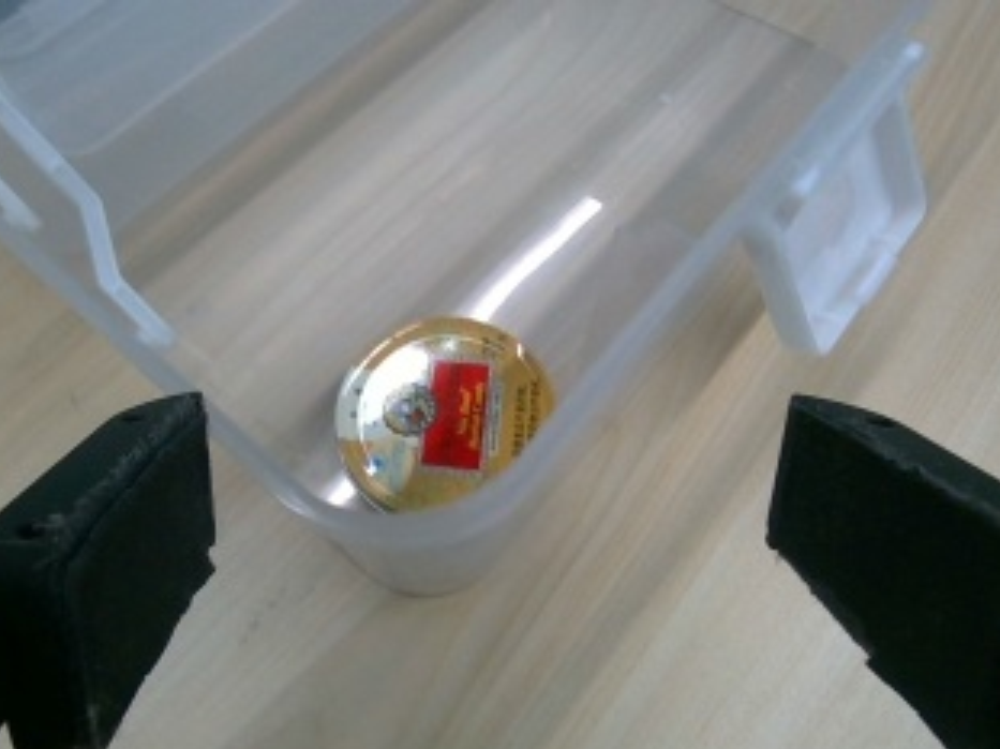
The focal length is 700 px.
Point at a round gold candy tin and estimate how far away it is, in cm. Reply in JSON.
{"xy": [448, 393], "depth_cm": 22.2}
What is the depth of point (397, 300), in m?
0.270
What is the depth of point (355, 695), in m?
0.209
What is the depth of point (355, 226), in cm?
28.7
